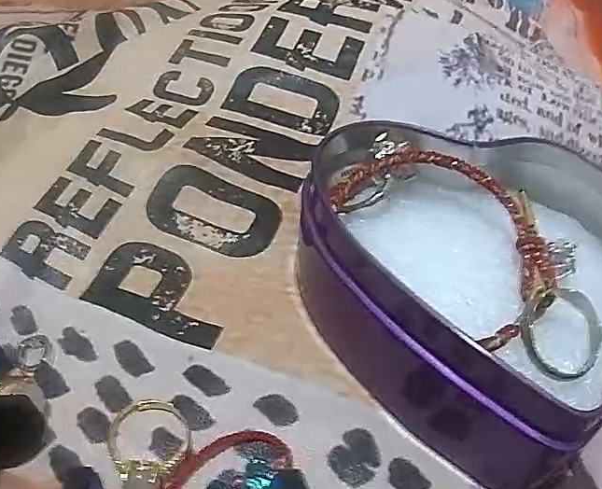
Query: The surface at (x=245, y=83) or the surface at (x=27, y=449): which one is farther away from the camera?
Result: surface at (x=245, y=83)
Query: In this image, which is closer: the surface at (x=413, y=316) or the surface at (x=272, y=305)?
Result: surface at (x=413, y=316)
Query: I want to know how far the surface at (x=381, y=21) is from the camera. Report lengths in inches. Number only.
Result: 9.5
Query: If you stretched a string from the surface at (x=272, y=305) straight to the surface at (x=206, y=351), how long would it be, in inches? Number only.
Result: 0.9
